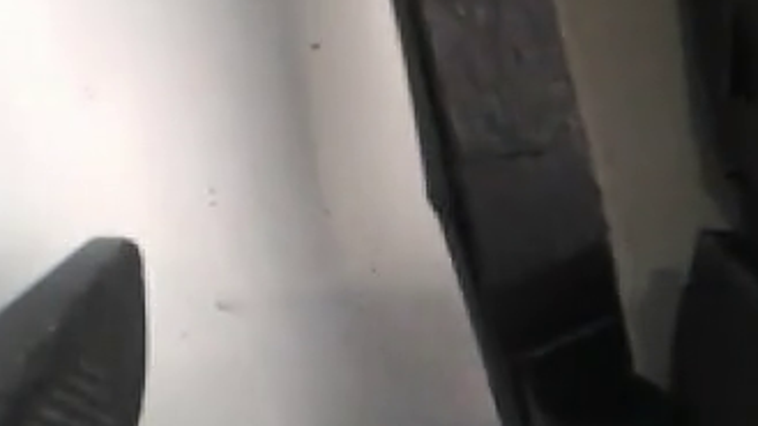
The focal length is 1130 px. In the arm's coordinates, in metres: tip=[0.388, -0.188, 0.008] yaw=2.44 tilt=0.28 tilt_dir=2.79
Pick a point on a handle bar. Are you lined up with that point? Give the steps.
Handle bar: pixel (496, 90)
Spot straight below the gripper: (352, 228)
Gap right in the picture ≈ 0.007 m
Gap up in the picture ≈ 0.028 m
Picture right, in the arm's axes = (cos(yaw), sin(yaw)) = (cos(2.44), sin(2.44)) = (-0.764, 0.645)
Picture up, in the arm's axes = (-sin(yaw), cos(yaw)) = (-0.645, -0.764)
Move = gap right × picture right + gap up × picture up = 0.007 × (-0.764, 0.645) + 0.028 × (-0.645, -0.764) = (-0.023, -0.017) m
New position = tip + move = (0.388, -0.188) + (-0.023, -0.017) = (0.365, -0.205) m
Length of the move = √((-0.023)² + (-0.017)²) = 0.029 m
Lined up (within 0.02 m)? 0.029 ≥ 0.02, so no
